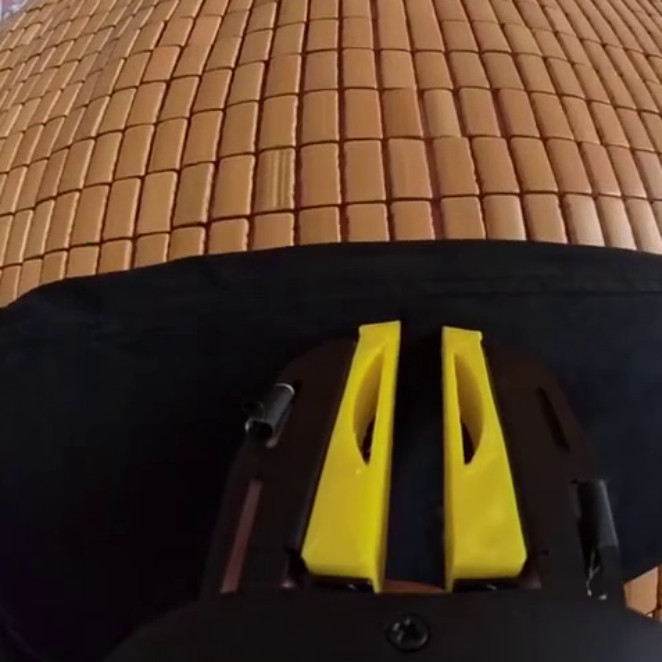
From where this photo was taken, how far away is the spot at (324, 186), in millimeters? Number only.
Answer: 206
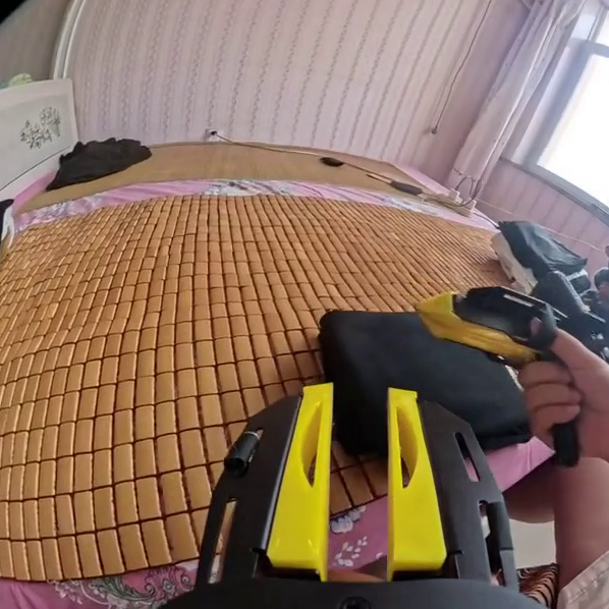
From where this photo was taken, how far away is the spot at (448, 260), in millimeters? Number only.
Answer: 761
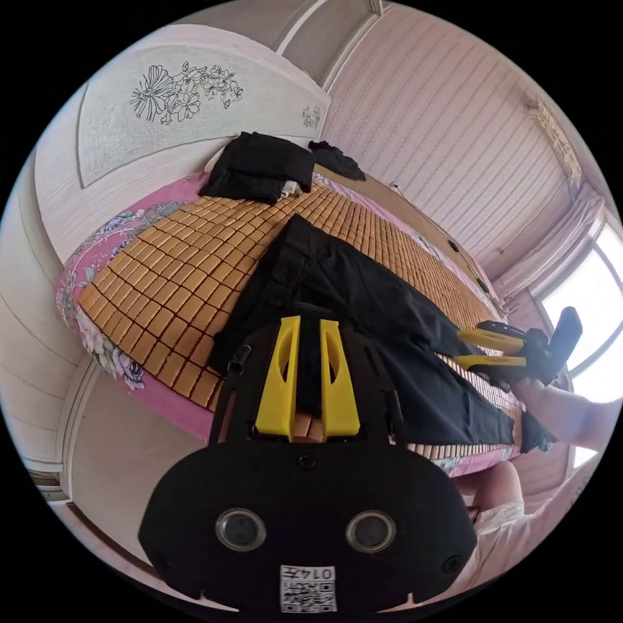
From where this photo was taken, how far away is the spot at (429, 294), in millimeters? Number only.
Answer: 513
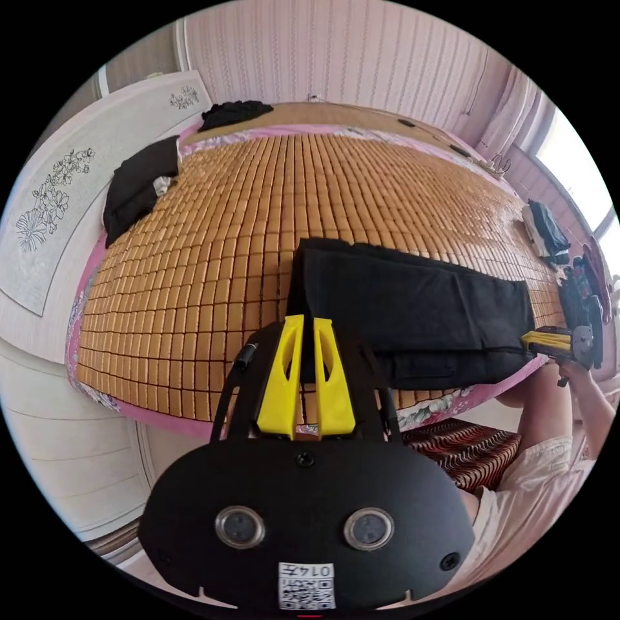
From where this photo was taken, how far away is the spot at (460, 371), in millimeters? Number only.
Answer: 204
